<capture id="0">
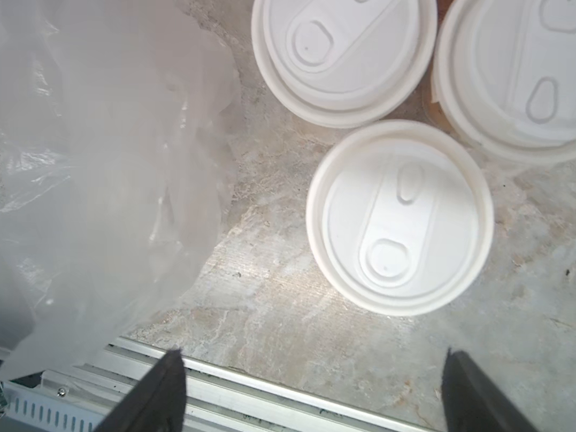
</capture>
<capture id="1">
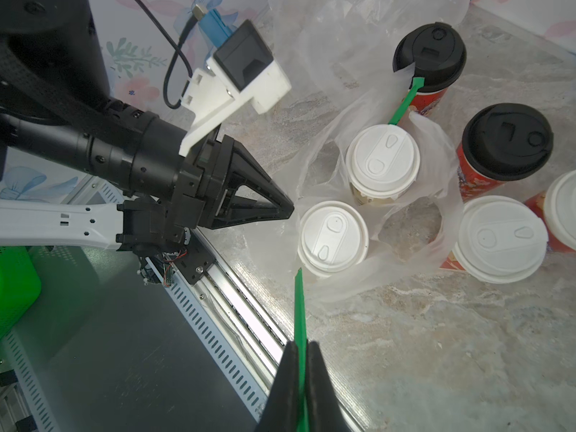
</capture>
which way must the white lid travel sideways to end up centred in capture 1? Left
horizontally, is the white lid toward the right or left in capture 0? Right
